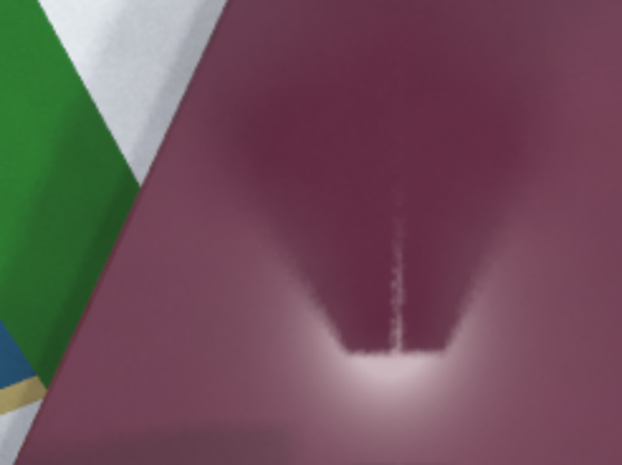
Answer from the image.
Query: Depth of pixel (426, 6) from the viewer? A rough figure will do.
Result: ~4 inches
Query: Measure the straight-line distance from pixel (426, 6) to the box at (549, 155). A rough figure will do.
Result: ~1 inch
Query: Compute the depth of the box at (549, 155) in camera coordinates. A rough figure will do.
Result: ~4 inches
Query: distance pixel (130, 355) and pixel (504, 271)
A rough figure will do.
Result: ~2 inches
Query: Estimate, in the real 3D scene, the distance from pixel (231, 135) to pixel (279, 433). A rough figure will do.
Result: ~2 inches
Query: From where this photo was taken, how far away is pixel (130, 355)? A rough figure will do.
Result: ~5 inches
